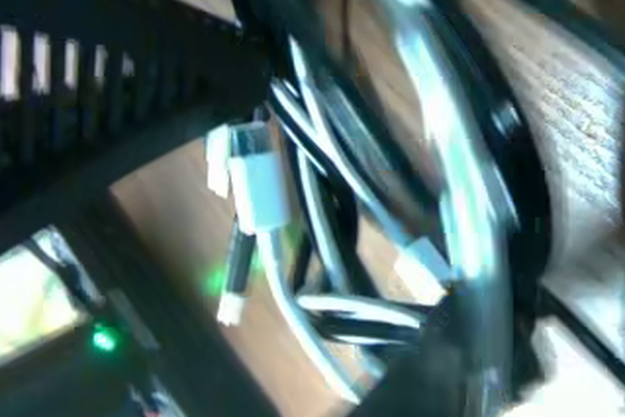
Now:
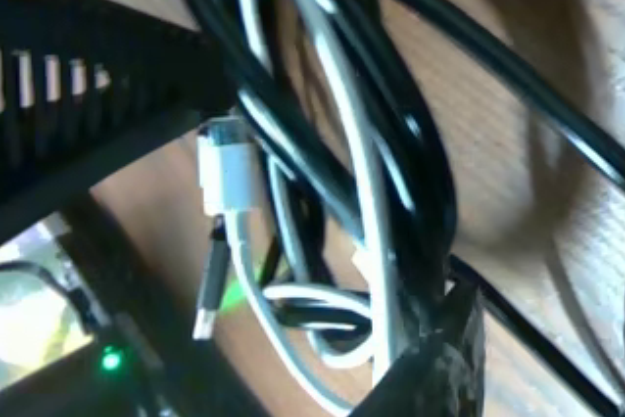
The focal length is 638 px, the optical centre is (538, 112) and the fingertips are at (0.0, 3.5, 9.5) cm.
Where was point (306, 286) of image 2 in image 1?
[348, 298]
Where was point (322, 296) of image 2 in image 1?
[365, 309]
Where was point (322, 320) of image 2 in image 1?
[366, 333]
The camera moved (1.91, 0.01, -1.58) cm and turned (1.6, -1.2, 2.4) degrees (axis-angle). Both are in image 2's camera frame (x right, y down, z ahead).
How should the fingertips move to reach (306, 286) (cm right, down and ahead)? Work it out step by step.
Match in image 1: (348, 298)
Lens distortion: small
Without the rotation = (348, 298) rotated by (-1.6, 1.2, -2.4) degrees = (369, 324)
Shift in x = 369 - 306 = 63 px
Pixels from centre = 369 - 538 = -169 px
Depth = (focal length * move right - pixels from centre * move ahead) / shift = (638 * 1.91 - (-169) * (-1.58)) / 63 = (1218.58 - 267.02) / 63 = 951.56 / 63 = 15.1 cm
Right of the camera = (x - centre x) * depth / focal length = (306 - 538) * 15.1 / 638 = -5.5 cm
Down from the camera = (y - centre y) * depth / focal length = (286 - 112) * 15.1 / 638 = 4.1 cm
Offset = (right, down, depth) - fingertips = (-5.5, 4.1, 15.1) - (0.0, 3.5, 9.5) = (-5.5, 0.6, 5.6) cm
Is that point where the fingertips would close? no
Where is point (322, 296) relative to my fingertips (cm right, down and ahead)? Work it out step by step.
Match in image 1: (365, 309)
Lens distortion: small
Without the rotation = (365, 309) rotated by (-1.6, 1.2, -2.4) degrees = (387, 334)
Shift in x = 387 - 322 = 65 px
Pixels from centre = 387 - 538 = -151 px
Depth = (focal length * move right - pixels from centre * move ahead) / shift = (638 * 1.91 - (-151) * (-1.58)) / 65 = (1218.58 - 238.58) / 65 = 980 / 65 = 15.1 cm
Right of the camera = (x - centre x) * depth / focal length = (322 - 538) * 15.1 / 638 = -5.1 cm
Down from the camera = (y - centre y) * depth / focal length = (296 - 112) * 15.1 / 638 = 4.4 cm
Offset = (right, down, depth) - fingertips = (-5.1, 4.4, 15.1) - (0.0, 3.5, 9.5) = (-5.1, 0.9, 5.6) cm
Is that point where the fingertips would close? no
